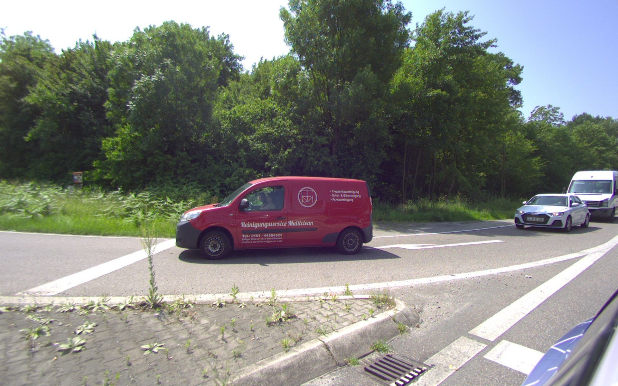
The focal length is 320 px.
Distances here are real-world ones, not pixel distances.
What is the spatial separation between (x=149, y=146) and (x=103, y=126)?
6.85 m

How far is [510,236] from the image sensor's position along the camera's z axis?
1035cm

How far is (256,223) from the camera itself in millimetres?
6882

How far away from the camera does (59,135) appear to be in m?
22.3

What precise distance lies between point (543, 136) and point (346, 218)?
52.7 metres

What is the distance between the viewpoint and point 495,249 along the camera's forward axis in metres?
8.03

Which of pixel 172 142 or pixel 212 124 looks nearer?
pixel 172 142

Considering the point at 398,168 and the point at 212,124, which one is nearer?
the point at 212,124

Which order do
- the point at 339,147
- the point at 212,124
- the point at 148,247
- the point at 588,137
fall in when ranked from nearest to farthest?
the point at 148,247 < the point at 339,147 < the point at 212,124 < the point at 588,137

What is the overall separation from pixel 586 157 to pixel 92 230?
7090cm

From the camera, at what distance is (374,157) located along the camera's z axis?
1811cm

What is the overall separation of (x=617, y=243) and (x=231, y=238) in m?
10.5

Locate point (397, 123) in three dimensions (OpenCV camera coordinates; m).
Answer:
(6.77, -4.64, 23.25)

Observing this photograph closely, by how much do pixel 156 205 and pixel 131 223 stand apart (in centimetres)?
189

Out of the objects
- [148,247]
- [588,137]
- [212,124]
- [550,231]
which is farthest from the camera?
[588,137]

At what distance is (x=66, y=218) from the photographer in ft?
35.4

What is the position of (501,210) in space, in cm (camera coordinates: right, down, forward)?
(1131, 120, 1840)

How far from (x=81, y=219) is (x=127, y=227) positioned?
86.7 inches

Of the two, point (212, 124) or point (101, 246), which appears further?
point (212, 124)

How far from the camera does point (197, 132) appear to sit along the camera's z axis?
1615 cm

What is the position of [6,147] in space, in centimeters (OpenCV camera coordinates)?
(-2160, -289, 2314)

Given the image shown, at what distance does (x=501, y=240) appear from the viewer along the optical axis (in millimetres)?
9680

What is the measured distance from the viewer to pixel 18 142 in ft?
72.2
